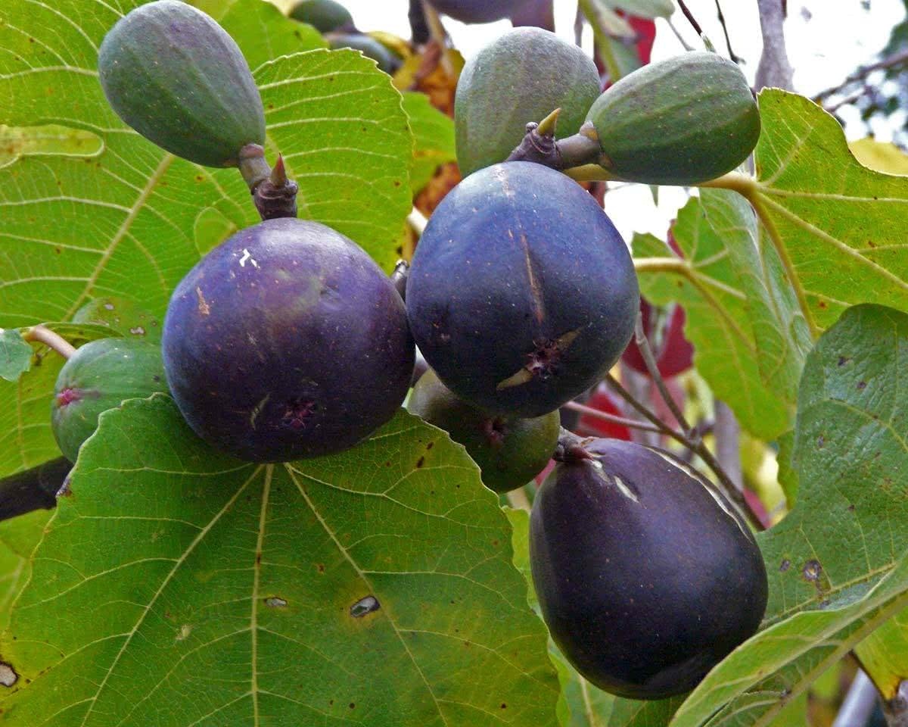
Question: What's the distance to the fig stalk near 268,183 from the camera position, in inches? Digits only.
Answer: 12

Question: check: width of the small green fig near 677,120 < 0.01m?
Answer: no

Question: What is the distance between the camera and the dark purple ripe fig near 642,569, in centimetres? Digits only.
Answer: 32

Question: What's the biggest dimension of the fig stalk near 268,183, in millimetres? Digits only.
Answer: 16

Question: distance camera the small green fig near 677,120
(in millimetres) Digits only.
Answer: 312

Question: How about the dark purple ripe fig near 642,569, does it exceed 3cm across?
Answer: yes

